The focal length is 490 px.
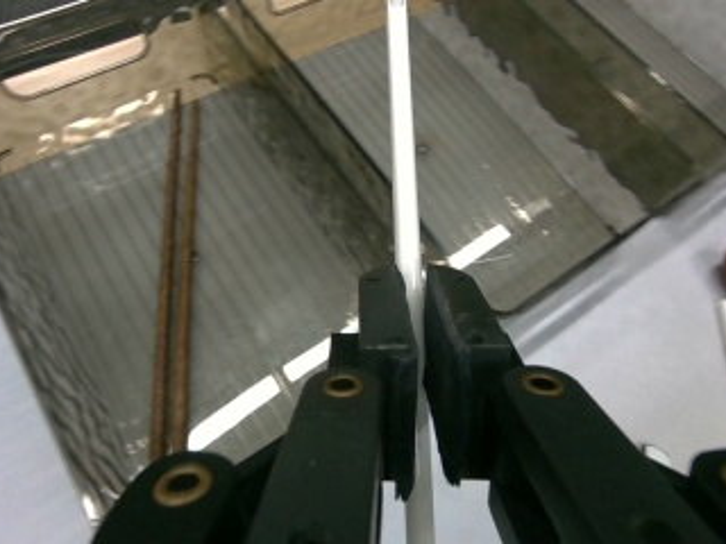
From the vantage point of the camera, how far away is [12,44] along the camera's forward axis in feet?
0.89

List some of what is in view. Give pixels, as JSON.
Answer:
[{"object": "white chopstick", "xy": [402, 171]}]

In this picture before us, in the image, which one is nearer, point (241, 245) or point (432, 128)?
point (241, 245)

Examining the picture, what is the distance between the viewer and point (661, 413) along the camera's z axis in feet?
0.92

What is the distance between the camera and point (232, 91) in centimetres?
34.2

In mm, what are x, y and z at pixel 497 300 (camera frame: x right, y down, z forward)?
(82, 17, 298)

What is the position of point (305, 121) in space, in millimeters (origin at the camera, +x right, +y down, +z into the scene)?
(-32, -83, 271)

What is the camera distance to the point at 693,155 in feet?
0.95

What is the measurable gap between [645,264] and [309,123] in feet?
0.77

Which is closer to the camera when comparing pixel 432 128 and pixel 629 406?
pixel 629 406

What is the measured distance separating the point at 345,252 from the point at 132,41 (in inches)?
7.28

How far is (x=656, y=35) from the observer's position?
415 millimetres

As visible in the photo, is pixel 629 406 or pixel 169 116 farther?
pixel 169 116

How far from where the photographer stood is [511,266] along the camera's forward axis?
0.31 meters

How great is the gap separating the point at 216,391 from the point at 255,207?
0.372 ft

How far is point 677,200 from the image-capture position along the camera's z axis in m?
0.32

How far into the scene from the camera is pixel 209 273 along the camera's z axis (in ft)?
0.94

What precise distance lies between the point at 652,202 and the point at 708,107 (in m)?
0.13
